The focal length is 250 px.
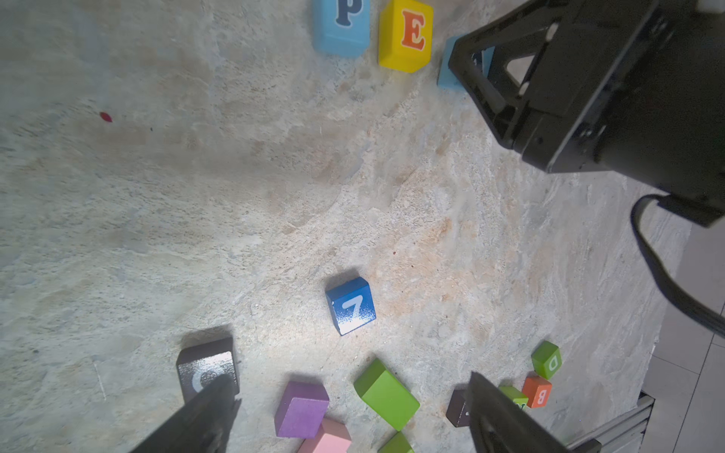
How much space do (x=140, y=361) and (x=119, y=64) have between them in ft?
0.473

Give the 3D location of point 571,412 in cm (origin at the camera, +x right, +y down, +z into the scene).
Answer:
(33.0, 24.4, 38.0)

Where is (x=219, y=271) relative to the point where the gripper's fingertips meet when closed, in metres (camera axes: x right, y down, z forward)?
(-0.079, -0.032, 0.056)

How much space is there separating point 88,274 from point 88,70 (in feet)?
0.294

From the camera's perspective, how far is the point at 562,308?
313mm

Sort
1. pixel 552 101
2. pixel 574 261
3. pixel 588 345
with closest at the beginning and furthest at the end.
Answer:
pixel 552 101 → pixel 574 261 → pixel 588 345

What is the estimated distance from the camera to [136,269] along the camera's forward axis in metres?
0.135

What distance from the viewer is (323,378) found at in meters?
0.195

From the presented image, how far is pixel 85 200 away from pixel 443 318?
0.255 m

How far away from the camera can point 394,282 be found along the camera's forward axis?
0.669 ft

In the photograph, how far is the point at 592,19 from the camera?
0.332ft

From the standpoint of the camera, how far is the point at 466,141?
0.671ft

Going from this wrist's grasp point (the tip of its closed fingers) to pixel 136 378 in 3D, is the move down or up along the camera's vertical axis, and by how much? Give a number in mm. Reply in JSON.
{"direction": "down", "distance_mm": 25}

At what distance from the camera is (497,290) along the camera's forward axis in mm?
257

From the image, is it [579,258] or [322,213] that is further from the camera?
[579,258]

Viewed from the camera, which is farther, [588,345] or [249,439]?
[588,345]

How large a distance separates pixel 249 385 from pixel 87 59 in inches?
7.25

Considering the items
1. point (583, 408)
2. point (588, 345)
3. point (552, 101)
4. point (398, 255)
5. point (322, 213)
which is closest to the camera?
point (552, 101)

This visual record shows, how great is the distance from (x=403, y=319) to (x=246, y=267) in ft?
0.435

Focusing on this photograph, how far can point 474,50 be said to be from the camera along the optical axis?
0.163m

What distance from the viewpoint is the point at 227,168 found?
0.467 ft

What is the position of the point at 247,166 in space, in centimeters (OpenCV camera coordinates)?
(-6.1, -3.9, 14.6)

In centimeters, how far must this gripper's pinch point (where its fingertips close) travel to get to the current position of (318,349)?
10.0

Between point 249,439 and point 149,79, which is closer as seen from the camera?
point 149,79

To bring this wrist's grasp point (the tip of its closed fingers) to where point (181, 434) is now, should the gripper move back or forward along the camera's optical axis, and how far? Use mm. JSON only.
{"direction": "back", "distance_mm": 30}

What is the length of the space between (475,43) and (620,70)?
84 millimetres

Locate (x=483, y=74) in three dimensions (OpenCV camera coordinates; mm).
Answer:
(83, -98, 162)
